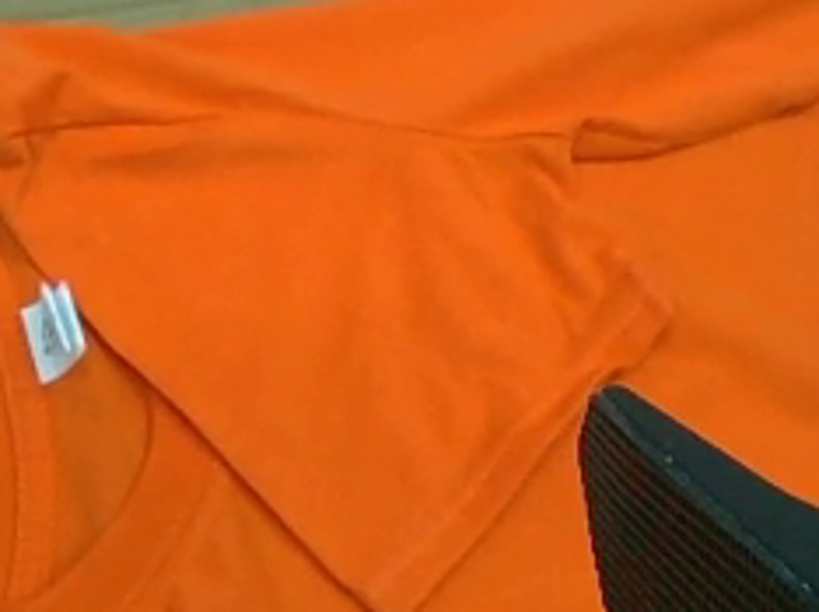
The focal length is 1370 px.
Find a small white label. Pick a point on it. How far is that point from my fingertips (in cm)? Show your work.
Where the fingertips would meet: pixel (237, 399), depth ≈ 14.9 cm
Small white label: pixel (50, 319), depth ≈ 41.8 cm
Ahead = object depth − fingertip depth = 41.8 − 14.9 = 26.9 cm
Right of the fingertips ≈ -6.8 cm
Down from the fingertips ≈ 0.5 cm
Distance = √(ahead² + right² + down²) = √(26.9² + (-6.8)² + 0.5²) = 27.8 cm
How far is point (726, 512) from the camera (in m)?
0.104
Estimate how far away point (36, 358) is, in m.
0.418
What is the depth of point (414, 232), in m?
0.469
